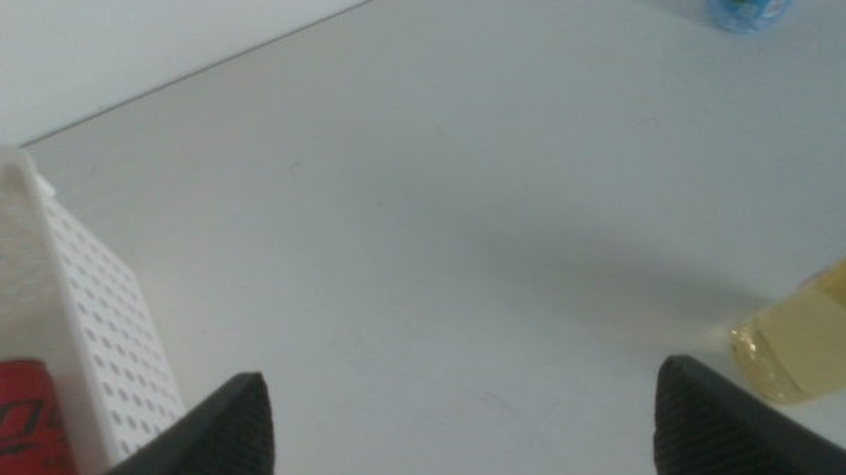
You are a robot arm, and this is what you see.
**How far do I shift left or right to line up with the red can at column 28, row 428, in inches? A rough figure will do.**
It's 9 in left.

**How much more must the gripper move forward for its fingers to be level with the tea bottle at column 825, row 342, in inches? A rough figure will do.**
Roughly 8 in ahead of the tips.

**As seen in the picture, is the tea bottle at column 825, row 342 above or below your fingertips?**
The tea bottle at column 825, row 342 appears above the fingertips in the picture.

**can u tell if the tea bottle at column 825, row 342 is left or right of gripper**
Right for the tea bottle at column 825, row 342.

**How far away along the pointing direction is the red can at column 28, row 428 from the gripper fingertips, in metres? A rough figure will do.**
The red can at column 28, row 428 is 0.19 m ahead.

